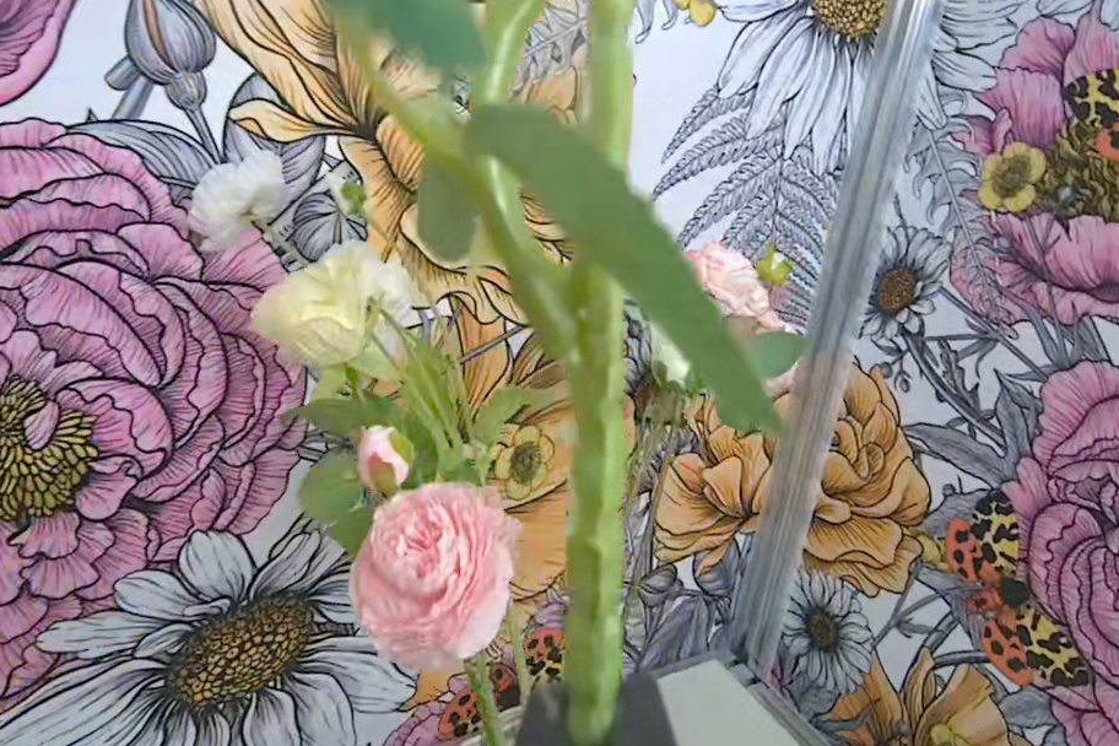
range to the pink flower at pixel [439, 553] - 36.6 centimetres
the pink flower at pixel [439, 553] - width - 7.1 centimetres
